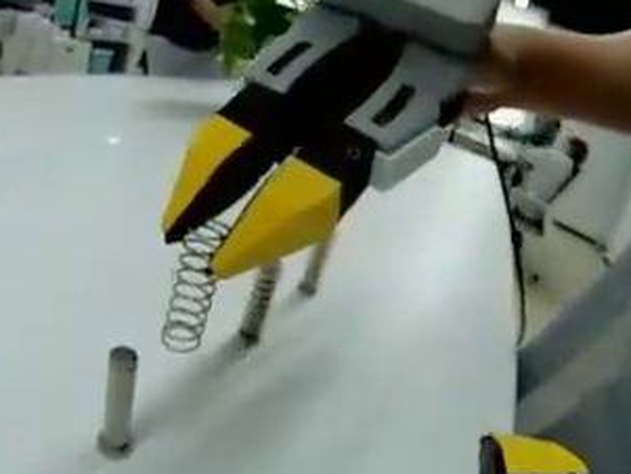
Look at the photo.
Q1. nearer the camera? pixel [443, 292] or pixel [393, 202]
A1. Pixel [443, 292]

Q2. Need depth of pixel [112, 179] from the camera. Measure in centimeters.
A2. Roughly 46.0cm

Q3. Determine the additional camera distance of pixel [470, 214] over pixel [99, 324]. Measure in centimeters.
A3. Roughly 54.5cm

Q4. I need to know: is pixel [342, 235] nearer the camera than pixel [338, 428] is? (Y/N)
A4. N

Q5. I'm wondering how far pixel [393, 202] is from pixel [112, 179]. Measure in centimeters.
A5. Roughly 42.1cm

Q6. Calculate the distance from pixel [443, 292] to pixel [342, 235]. Measure in centimeters.
A6. Roughly 13.1cm

